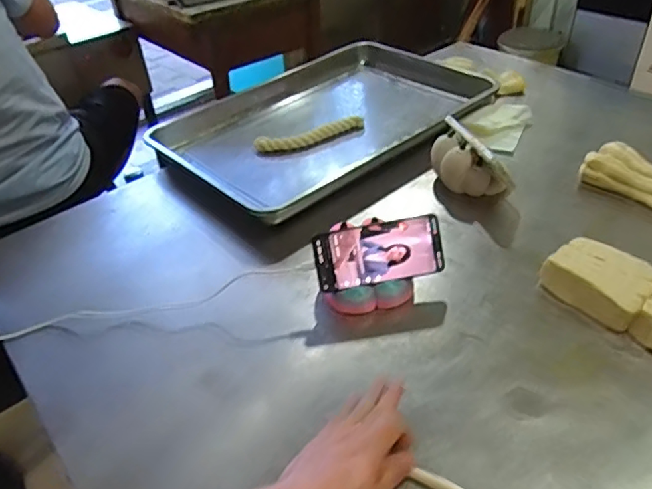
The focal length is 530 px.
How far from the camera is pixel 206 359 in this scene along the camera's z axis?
0.628 meters

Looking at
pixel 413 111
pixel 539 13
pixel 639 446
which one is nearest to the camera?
pixel 639 446

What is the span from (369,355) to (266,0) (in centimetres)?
108.6

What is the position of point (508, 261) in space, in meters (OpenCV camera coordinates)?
(0.251, 0.023, 0.731)

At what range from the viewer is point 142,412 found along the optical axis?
59.7 centimetres

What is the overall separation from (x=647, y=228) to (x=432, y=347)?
0.386 m

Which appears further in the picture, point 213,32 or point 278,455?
point 213,32

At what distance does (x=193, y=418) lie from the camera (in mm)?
596

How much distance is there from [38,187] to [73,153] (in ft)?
0.363

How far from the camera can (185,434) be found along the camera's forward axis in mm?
591

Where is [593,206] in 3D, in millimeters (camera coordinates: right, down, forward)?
(410, -58, 817)

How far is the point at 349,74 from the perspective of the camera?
1.239m

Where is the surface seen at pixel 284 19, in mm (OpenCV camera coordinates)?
(-111, -595, 1407)

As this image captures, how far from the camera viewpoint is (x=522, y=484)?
492 mm

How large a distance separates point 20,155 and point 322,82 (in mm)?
654

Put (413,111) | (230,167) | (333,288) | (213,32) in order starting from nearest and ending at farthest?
(333,288)
(230,167)
(413,111)
(213,32)

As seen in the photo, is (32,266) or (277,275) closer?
(277,275)

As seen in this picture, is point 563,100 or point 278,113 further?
point 563,100

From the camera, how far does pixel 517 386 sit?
1.885 ft

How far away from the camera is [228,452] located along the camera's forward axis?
57.6cm

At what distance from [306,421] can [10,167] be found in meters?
0.842

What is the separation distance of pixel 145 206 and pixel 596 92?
1936 mm

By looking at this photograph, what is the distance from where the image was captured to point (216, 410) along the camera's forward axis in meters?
0.599
